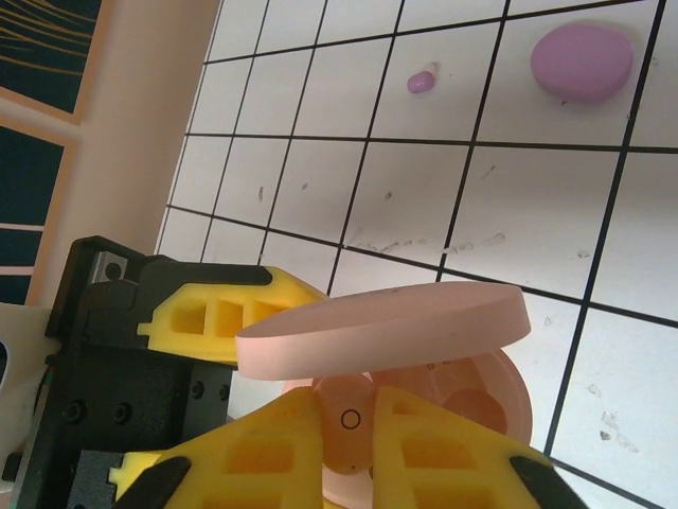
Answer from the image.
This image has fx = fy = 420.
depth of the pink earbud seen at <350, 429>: 8.8 cm.
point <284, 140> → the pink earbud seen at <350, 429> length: 40.0 cm.
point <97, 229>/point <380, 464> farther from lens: Point <97, 229>.
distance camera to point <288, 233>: 42.3 cm.
